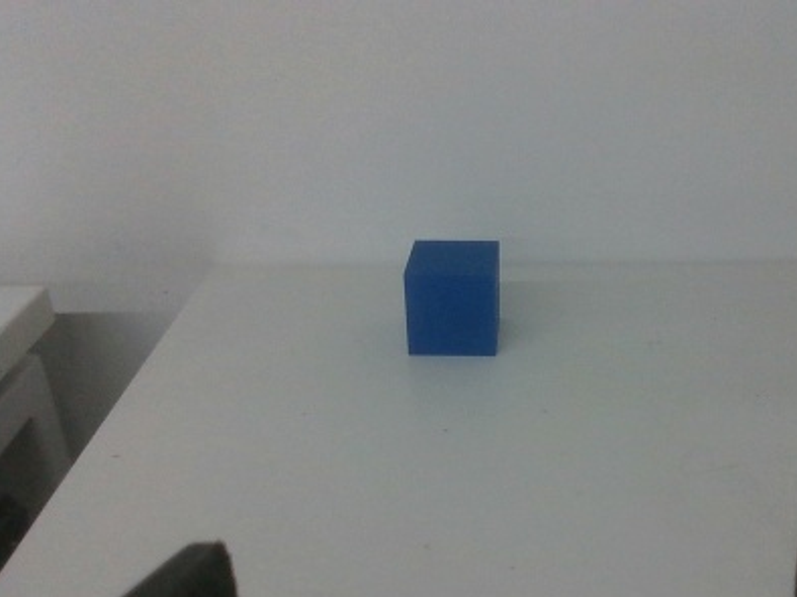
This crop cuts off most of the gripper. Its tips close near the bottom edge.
- the blue cube at (452, 266) approach depth from the fingertips: 16 in
- the blue cube at (452, 266) lateral side vs the fingertips: Left
